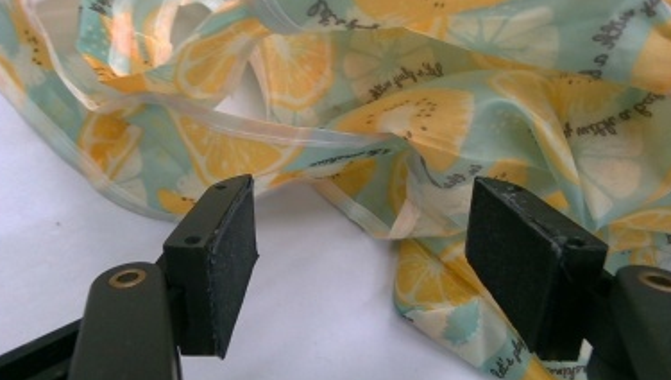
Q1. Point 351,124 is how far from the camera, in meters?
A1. Approx. 0.131 meters.

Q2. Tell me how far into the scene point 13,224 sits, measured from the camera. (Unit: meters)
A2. Approx. 0.138 meters.

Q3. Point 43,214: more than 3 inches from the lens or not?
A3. Yes.

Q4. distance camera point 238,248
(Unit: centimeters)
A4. Approx. 8.7 centimeters.

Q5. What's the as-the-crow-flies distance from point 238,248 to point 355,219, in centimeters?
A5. Approx. 9.2 centimeters.

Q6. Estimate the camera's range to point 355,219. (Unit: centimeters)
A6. Approx. 17.4 centimeters.

